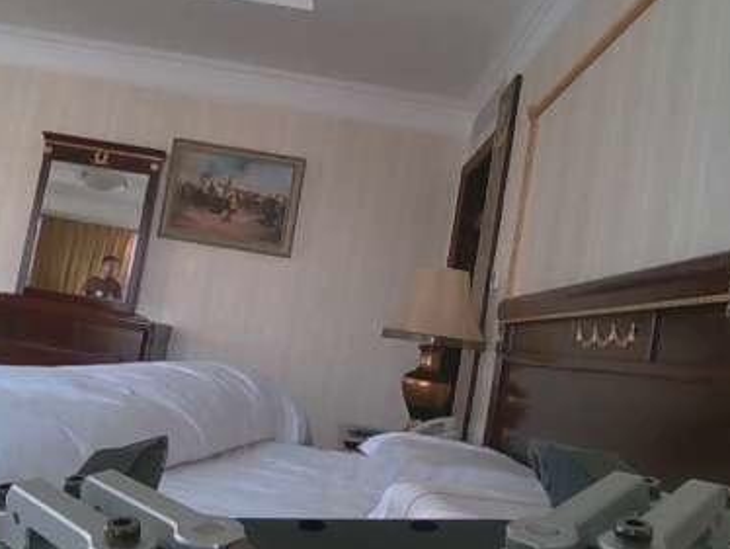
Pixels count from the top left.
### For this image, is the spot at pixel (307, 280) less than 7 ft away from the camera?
No

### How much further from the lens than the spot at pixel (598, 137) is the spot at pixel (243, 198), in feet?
7.2

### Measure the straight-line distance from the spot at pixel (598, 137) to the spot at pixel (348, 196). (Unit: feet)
7.8

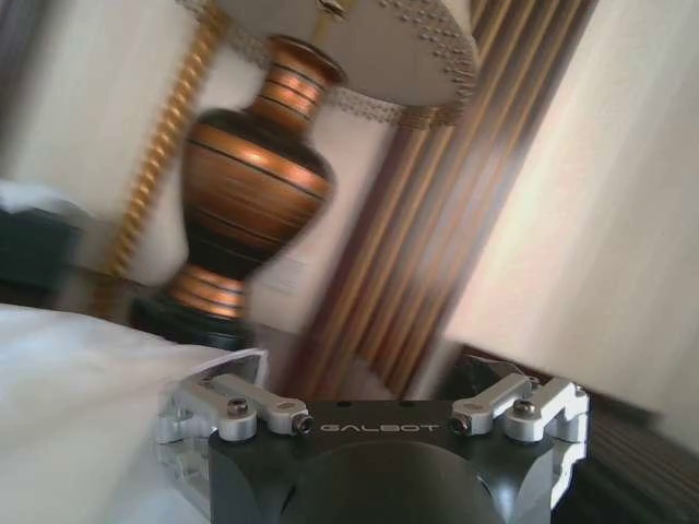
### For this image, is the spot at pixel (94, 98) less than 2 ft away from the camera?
No

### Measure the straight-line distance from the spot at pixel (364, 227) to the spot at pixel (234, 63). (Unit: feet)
1.5

